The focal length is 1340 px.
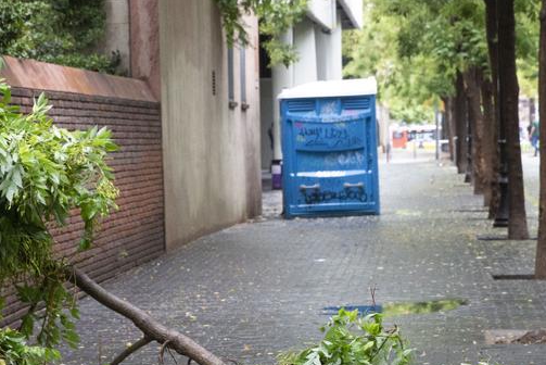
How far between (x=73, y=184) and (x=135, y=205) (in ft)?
33.8

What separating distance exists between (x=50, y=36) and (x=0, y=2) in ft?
11.6

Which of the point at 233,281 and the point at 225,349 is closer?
the point at 225,349

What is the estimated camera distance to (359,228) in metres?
23.7

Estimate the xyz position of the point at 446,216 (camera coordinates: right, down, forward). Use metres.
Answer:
(3.32, 0.65, 25.98)

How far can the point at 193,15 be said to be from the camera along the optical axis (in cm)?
2144

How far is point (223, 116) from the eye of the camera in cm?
2456

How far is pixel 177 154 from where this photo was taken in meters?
20.3

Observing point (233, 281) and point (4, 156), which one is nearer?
point (4, 156)

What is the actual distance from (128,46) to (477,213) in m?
9.91

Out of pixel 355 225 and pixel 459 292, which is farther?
pixel 355 225

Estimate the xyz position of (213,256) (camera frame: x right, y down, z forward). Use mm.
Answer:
(-835, 1034, 18786)

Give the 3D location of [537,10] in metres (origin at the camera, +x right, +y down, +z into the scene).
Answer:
(4.97, -3.24, 25.41)

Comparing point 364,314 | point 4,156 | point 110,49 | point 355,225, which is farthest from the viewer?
point 355,225

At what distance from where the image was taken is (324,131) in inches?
1060

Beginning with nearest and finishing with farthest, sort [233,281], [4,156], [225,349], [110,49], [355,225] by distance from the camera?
[4,156], [225,349], [233,281], [110,49], [355,225]

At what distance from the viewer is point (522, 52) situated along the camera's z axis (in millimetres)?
29590

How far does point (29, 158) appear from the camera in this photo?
6.74 metres

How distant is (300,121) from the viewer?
1063 inches

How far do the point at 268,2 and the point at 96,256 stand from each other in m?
5.69

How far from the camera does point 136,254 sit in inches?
678

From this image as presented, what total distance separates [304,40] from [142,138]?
895 inches

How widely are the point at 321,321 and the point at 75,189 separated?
217 inches
